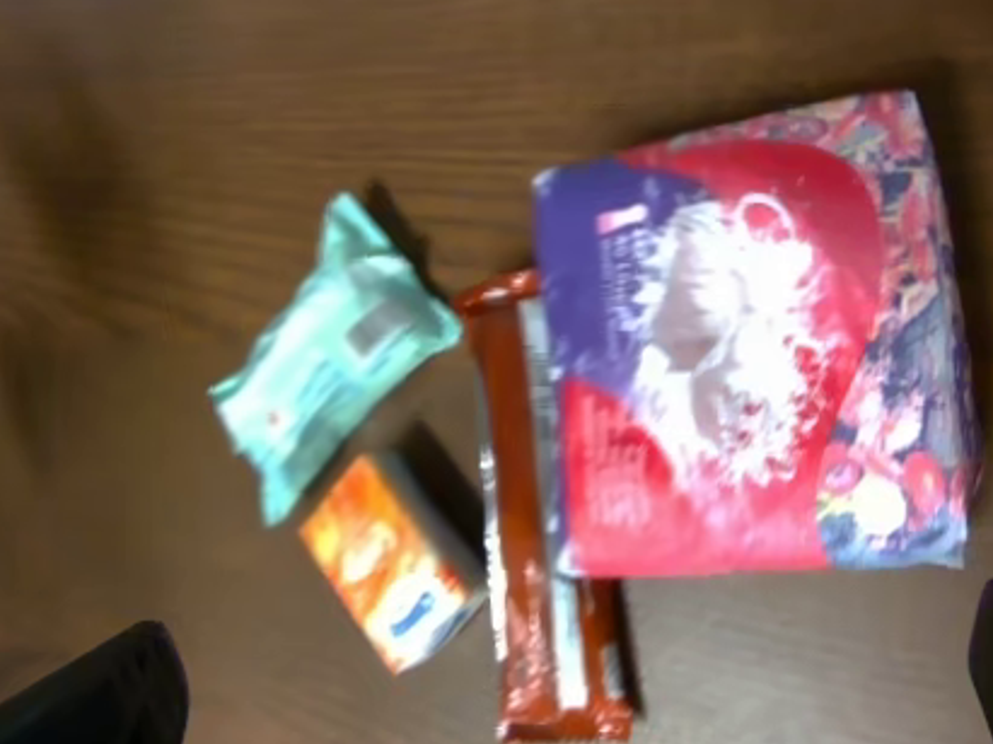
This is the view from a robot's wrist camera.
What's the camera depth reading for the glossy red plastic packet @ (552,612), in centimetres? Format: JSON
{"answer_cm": 28.1}
